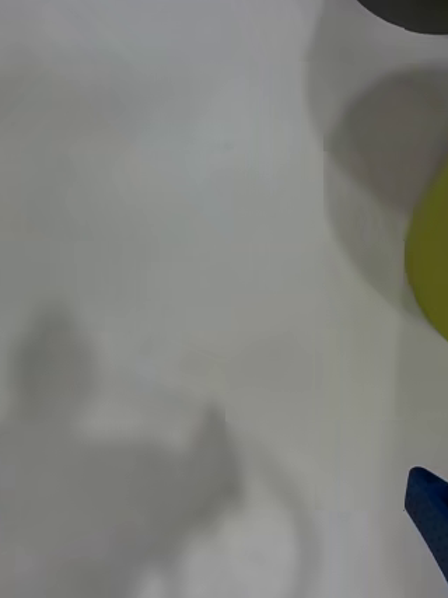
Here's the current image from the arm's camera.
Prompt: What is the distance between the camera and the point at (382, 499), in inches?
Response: 13.4

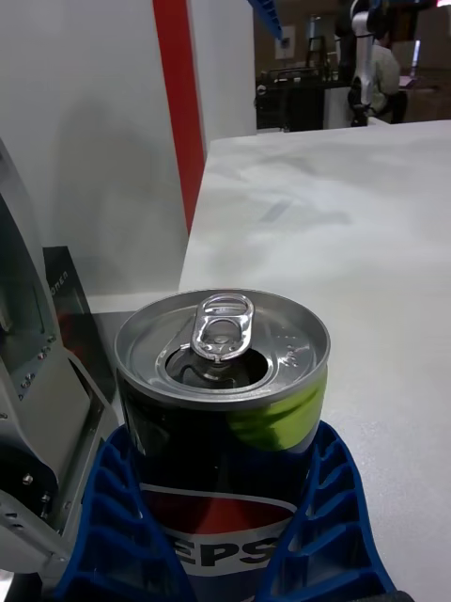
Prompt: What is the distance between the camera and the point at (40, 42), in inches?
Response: 33.6

